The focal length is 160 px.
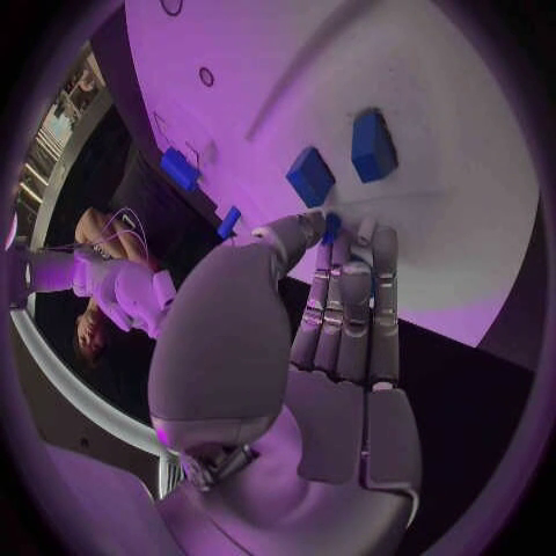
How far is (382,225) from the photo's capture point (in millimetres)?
81

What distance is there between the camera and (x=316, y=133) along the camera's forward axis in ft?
0.204

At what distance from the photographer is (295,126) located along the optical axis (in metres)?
0.066

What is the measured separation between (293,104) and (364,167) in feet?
0.139

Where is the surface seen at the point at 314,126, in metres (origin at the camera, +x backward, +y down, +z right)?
(-0.060, -0.056, 0.016)

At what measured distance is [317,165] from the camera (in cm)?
7.0

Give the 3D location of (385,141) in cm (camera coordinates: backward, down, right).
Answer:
(-4.1, -3.9, 3.7)

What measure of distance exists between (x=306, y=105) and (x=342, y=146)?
0.022 metres

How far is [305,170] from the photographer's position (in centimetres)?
6.7

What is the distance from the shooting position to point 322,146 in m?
0.066

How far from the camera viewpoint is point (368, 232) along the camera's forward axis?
0.084 metres

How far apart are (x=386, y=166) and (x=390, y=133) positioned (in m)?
0.012

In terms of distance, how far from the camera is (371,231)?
0.084 meters

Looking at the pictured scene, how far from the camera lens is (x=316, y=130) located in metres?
0.061

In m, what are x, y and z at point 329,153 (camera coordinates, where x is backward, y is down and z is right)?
(-0.067, -0.049, 0.024)
